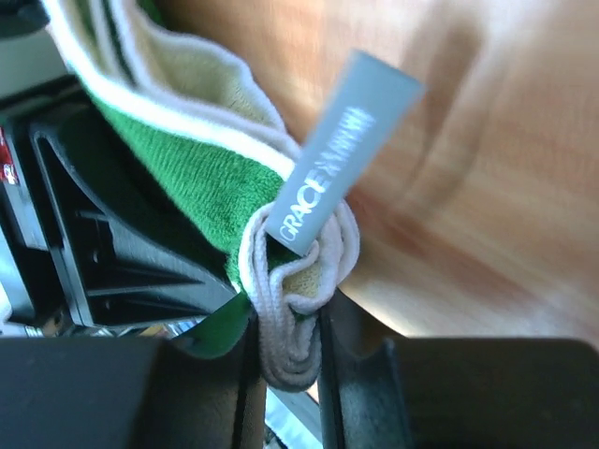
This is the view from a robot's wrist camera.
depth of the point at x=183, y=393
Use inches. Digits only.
1.5

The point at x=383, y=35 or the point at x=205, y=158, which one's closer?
point at x=383, y=35

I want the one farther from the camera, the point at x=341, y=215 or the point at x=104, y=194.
point at x=104, y=194

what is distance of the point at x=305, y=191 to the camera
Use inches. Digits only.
3.4

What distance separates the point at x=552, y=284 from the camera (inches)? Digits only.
2.9

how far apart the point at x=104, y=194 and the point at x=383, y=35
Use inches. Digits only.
4.3

